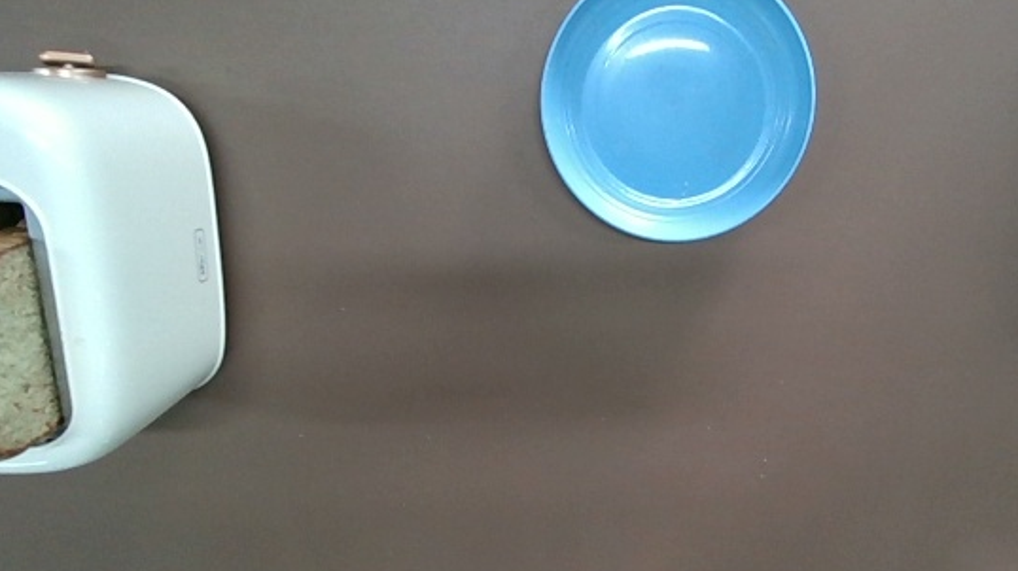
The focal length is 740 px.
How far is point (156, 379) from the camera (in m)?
0.463
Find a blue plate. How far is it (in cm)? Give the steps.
Position in the image: (680, 80)
Edges: (542, 98), (814, 98)
Size in the image = 814 − 542 = 272 px
Real size ≈ 19.8 cm
Distance = focal length × real size ÷ size in the image = 740 × 19.8 ÷ 272 = 53.9 cm
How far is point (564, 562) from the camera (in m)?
0.660
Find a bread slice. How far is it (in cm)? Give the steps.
Position in the image: (27, 392)
Edges: (29, 241), (29, 445)
Size in the image = 445 − 241 = 204 px
Real size ≈ 11.0 cm
Distance = focal length × real size ÷ size in the image = 740 × 11.0 ÷ 204 = 39.9 cm
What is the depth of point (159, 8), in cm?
50.3
